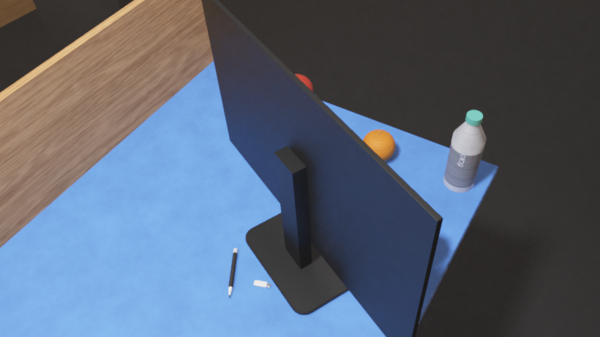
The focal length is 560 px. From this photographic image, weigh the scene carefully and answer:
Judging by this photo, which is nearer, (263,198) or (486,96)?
(263,198)

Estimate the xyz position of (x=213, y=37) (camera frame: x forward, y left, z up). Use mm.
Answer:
(976, 151, 228)

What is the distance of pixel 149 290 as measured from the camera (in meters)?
1.041

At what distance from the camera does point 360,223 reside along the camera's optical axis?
76.7 centimetres

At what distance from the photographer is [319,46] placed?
2.819 metres

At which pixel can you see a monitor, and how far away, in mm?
[321,191], 843 mm

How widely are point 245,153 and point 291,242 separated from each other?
0.722 feet

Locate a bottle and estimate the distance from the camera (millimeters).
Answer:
(465, 153), 1074 millimeters

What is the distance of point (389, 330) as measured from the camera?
0.851 meters

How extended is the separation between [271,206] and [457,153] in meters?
0.390

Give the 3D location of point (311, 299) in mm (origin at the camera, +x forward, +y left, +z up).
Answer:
(1000, -20, -235)

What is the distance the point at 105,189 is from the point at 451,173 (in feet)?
2.405

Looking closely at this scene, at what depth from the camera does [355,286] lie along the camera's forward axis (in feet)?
2.952

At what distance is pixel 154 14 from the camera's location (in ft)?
4.102

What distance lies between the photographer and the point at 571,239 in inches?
77.85

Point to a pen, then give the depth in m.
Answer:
(233, 270), 1.050 m

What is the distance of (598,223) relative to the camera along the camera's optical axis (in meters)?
2.017

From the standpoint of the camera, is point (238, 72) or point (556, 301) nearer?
point (238, 72)

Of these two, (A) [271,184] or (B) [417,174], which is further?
(B) [417,174]

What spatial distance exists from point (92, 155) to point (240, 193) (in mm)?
349
